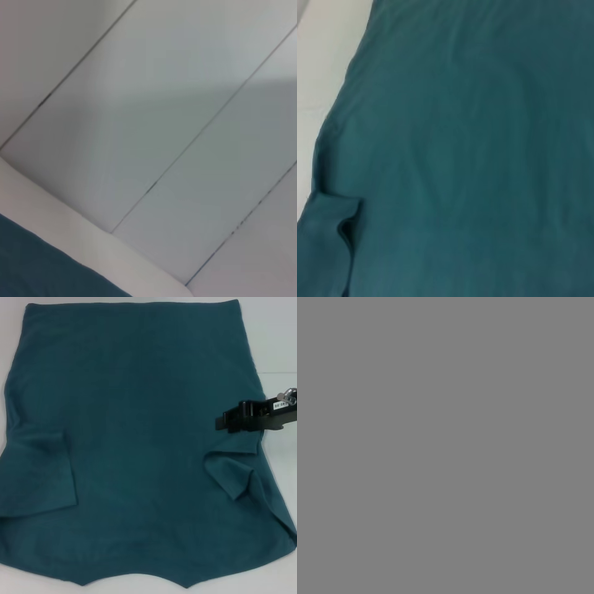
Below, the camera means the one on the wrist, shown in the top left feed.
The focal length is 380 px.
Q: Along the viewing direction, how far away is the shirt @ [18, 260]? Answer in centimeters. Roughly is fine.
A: Its depth is about 56 centimeters.
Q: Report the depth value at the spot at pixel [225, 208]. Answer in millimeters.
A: 1224 millimeters from the camera.
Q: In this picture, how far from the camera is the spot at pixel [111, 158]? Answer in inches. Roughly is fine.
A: I'd say 40 inches.
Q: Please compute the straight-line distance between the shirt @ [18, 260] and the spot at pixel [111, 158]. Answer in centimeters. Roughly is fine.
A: approx 48 centimeters
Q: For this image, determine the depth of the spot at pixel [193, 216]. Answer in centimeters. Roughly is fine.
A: 119 centimeters from the camera.
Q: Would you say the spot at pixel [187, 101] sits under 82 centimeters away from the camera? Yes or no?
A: No.
